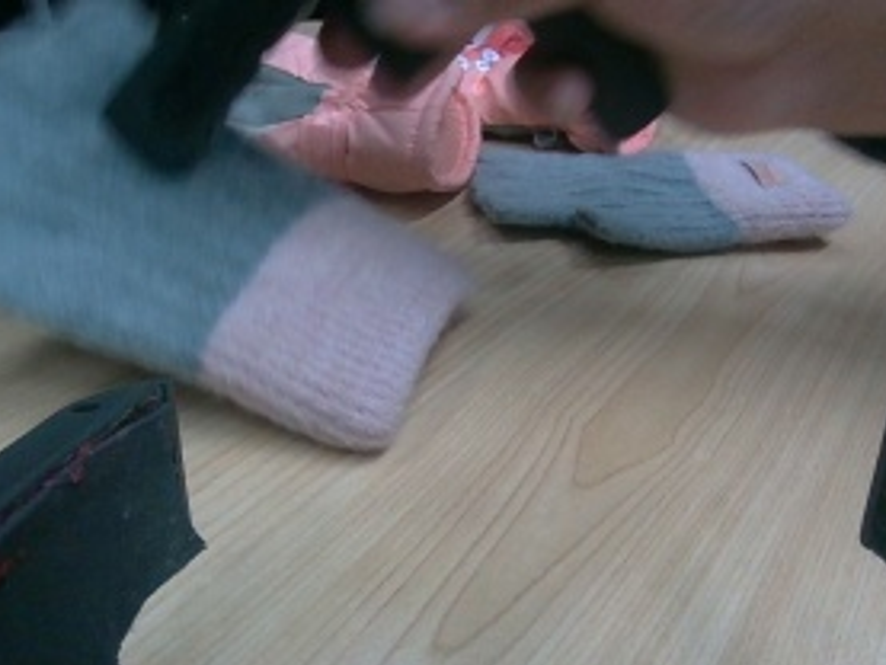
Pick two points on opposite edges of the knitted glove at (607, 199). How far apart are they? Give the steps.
True size ≈ 15.9 cm
Edges: (474, 197), (848, 204)
Size in pixels = √((848 - 474)² + (204 - 197)²) = 374 px
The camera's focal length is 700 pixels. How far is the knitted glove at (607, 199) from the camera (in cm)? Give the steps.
Depth = focal length · true size / size in pixels = 700 · 15.9 / 374 = 29.8 cm
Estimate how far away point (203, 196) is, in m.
0.19
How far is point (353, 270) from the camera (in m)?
0.20
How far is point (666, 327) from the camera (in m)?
0.24
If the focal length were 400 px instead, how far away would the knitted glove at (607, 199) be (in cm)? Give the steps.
Depth = focal length · true size / size in pixels = 400 · 15.9 / 374 = 17.0 cm
